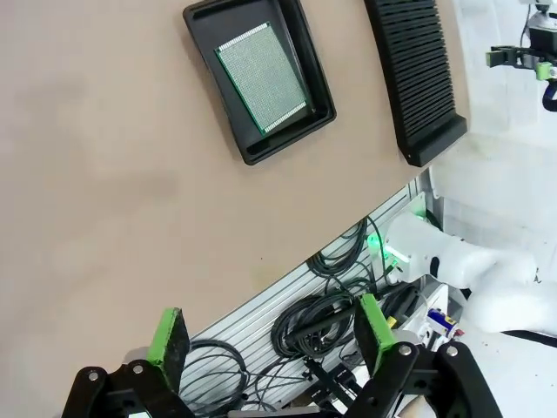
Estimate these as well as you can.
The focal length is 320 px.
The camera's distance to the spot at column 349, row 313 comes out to 29.9 in.
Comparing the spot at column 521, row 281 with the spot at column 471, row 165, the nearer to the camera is the spot at column 521, row 281.
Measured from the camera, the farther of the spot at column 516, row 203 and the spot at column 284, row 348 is the spot at column 516, row 203.
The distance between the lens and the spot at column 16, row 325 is 10.8 in.
